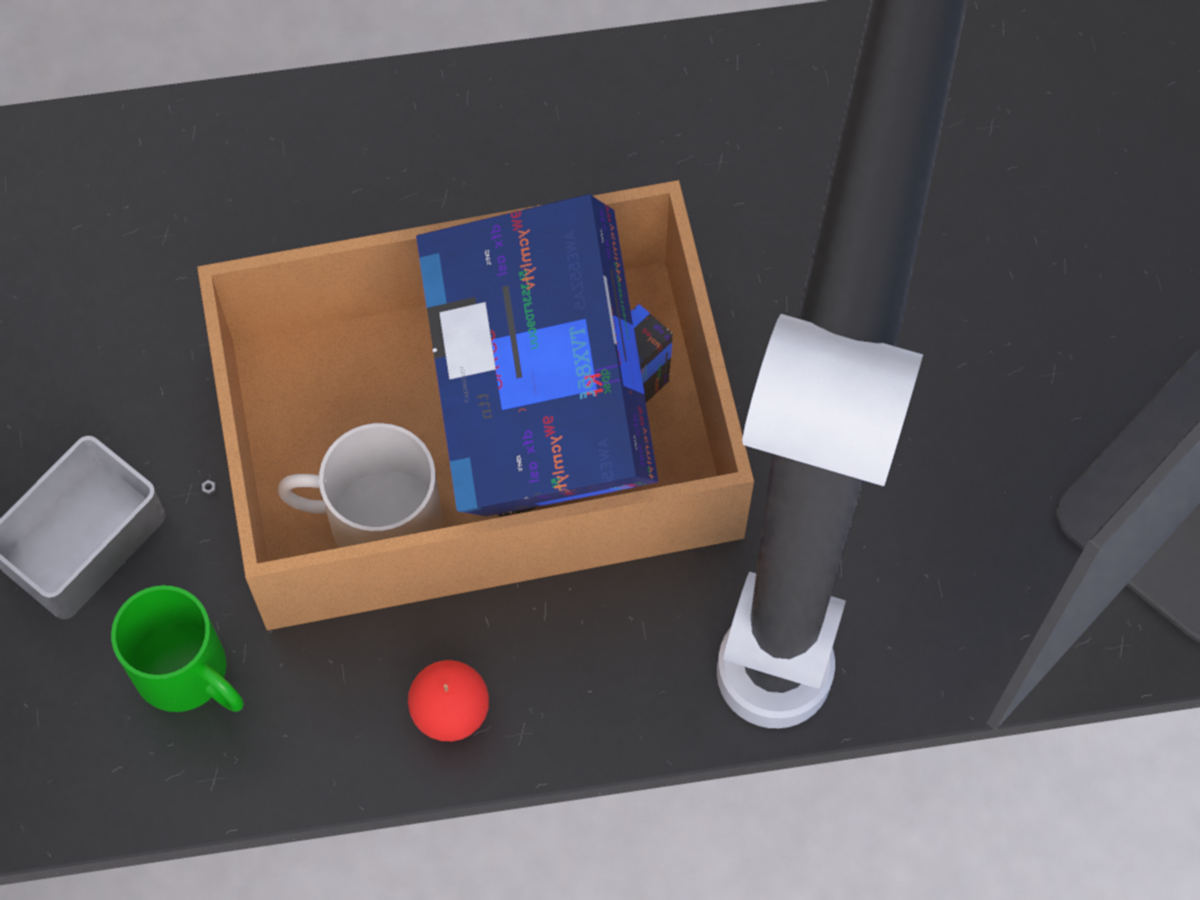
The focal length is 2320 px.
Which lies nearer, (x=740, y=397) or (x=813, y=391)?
(x=813, y=391)

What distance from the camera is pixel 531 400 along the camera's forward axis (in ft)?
5.534

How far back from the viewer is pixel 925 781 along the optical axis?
8.097 ft

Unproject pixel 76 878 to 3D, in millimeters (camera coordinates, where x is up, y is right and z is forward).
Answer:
(-447, -547, 2425)

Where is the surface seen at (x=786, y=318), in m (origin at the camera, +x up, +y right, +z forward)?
(0.065, 0.092, 1.146)

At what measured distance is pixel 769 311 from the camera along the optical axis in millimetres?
1911

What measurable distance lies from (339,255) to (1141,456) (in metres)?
0.655

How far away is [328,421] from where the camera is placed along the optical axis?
6.129 ft

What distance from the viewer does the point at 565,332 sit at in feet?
5.524

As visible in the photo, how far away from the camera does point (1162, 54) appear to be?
6.589ft

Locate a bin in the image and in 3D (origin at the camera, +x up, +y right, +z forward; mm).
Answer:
[77, 526], at (-60, -412, 1832)

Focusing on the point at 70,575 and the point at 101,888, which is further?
the point at 101,888

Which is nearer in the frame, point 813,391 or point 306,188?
point 813,391

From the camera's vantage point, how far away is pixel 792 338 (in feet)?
3.705

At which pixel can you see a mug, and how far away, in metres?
(172,650), 1.792 metres

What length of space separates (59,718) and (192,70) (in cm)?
123.0

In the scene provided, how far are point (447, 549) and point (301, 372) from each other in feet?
0.816

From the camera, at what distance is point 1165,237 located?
76.33 inches

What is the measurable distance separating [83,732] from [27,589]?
12.1cm
